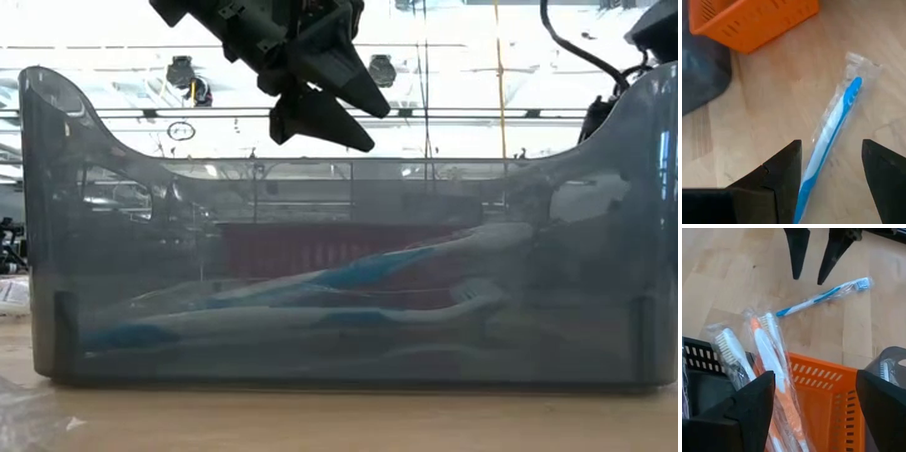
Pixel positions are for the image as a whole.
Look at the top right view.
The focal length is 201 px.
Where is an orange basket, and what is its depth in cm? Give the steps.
Position in the image: (751, 18)
Opposite edges: (689, 26), (795, 26)
Size in pixels = 795 - 689 = 106 px
True size ≈ 8.9 cm
Distance = focal length · true size / size in pixels = 201 · 8.9 / 106 = 16.9 cm
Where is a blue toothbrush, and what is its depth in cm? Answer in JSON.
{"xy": [831, 134], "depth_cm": 14.2}
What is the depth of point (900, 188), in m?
0.068
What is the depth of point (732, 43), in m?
0.182
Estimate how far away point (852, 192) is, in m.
0.132
